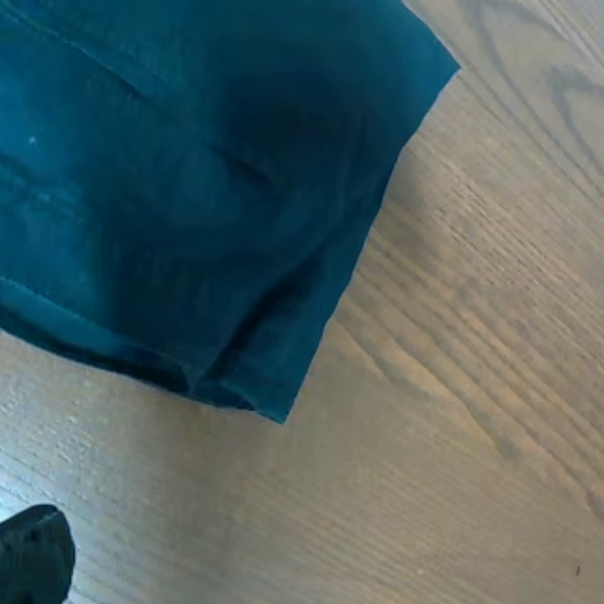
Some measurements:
[request] Is the navy cloth near (90, 152) left or right of the robot hand? Tell me briefly.
[reply] Left, I think.
[request] How far must the end effector move forward until its tips are level with the navy cloth near (90, 152)? Tell me briefly.
[reply] 18.4 cm or so.
[request] Looking at this wrist-camera photo, should the end effector go up or down to be pointed right at the navy cloth near (90, 152)? Tell me briefly.
[reply] I'd say up.
